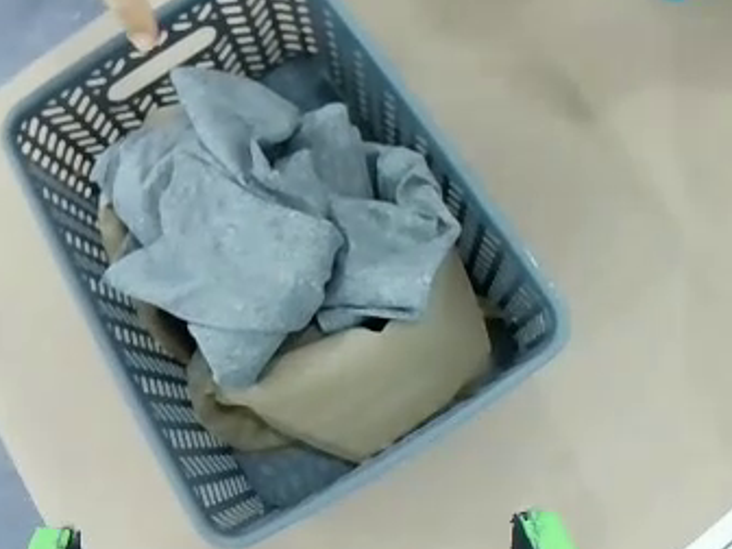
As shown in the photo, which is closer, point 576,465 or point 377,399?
point 377,399

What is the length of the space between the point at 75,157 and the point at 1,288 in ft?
0.414

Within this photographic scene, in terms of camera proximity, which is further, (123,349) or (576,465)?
(576,465)

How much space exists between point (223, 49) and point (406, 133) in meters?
0.148

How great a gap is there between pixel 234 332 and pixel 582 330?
0.813 feet

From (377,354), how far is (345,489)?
0.073 meters

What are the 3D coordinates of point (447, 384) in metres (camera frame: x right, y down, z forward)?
(0.048, 0.064, 0.457)

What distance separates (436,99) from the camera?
567 millimetres

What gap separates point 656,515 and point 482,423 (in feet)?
0.449

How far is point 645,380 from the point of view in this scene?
1.682ft

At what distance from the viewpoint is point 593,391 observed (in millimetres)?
514

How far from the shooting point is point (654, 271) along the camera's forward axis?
1.730ft

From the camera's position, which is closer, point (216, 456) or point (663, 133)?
point (216, 456)

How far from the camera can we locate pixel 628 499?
1.629ft

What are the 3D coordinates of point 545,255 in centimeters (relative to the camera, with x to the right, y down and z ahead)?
(12.4, -1.2, 53.6)

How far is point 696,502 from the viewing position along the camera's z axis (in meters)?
0.492

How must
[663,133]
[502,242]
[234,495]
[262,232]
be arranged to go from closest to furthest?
[262,232]
[502,242]
[234,495]
[663,133]

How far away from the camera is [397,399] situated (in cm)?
43.9

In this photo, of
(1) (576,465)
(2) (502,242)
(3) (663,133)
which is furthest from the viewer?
(3) (663,133)

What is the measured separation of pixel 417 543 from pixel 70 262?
284 millimetres

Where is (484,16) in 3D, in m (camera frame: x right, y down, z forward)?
(0.094, -0.195, 0.579)

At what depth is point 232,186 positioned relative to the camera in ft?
1.311

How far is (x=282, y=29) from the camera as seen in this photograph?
1.772ft
